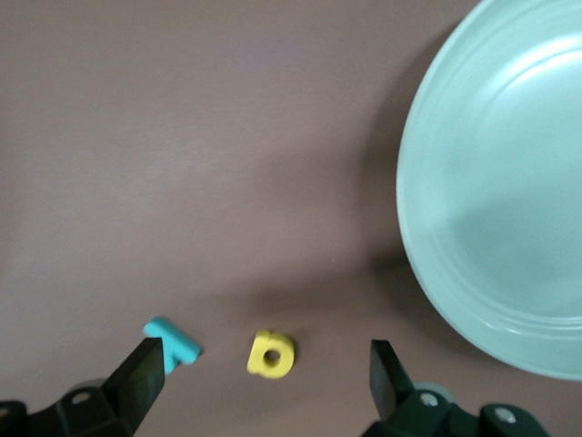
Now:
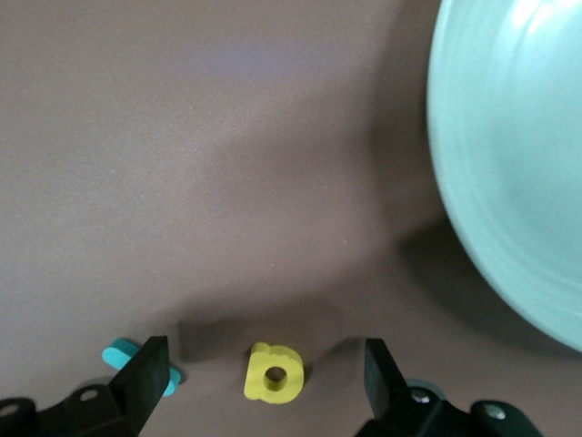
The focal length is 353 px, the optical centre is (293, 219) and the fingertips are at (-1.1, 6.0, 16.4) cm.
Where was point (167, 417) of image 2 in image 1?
[186, 382]
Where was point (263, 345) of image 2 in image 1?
[265, 332]
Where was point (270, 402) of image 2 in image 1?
[266, 377]
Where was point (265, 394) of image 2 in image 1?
[262, 370]
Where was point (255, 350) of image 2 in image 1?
[259, 336]
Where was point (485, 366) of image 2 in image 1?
[427, 361]
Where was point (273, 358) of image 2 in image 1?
[271, 342]
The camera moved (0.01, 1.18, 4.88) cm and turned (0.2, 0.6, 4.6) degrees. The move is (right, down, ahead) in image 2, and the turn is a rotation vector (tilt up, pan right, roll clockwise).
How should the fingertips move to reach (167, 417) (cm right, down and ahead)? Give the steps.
Match in image 1: (186, 382)
Lens distortion: small
Corrected for the turn = (186, 382) rotated by (-0.2, -0.6, -4.6) degrees = (195, 392)
Shift in x = 195 − 167 = 28 px
Pixels from centre = 195 − 293 = -98 px
Depth = (focal length × move right − pixels from centre × move ahead) ÷ shift = (353 × 0.01 − (-98) × 4.88) ÷ 28 = (3.53 − (-478.24)) ÷ 28 = 481.77 ÷ 28 = 17.2 cm
Right of the camera = (x − centre x) × depth ÷ focal length = (167 − 293) × 17.2 ÷ 353 = -6.1 cm
Down from the camera = (y − centre y) × depth ÷ focal length = (417 − 219) × 17.2 ÷ 353 = 9.6 cm
Offset = (right, down, depth) − fingertips = (-6.1, 9.6, 17.2) − (-1.1, 6.0, 16.4) = (-5.0, 3.6, 0.8) cm
Between the fingers? no
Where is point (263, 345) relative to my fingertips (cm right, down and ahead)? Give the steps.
Match in image 1: (265, 332)
Lens distortion: small
Corrected for the turn = (265, 332) rotated by (-0.2, -0.6, -4.6) degrees = (270, 335)
Shift in y = 335 − 345 = -10 px
Pixels from centre = 335 − 219 = 116 px
Depth = (focal length × move down − pixels from centre × move ahead) ÷ shift = (353 × 1.18 − 116 × 4.88) ÷ (-10) = (416.54 − 566.08) ÷ (-10) = -149.54 ÷ (-10) = 15.0 cm
Right of the camera = (x − centre x) × depth ÷ focal length = (263 − 293) × 15.0 ÷ 353 = -1.3 cm
Down from the camera = (y − centre y) × depth ÷ focal length = (345 − 219) × 15.0 ÷ 353 = 5.4 cm
Offset = (right, down, depth) − fingertips = (-1.3, 5.4, 15.0) − (-1.1, 6.0, 16.4) = (-0.2, -0.6, -1.4) cm
Between the fingers? yes
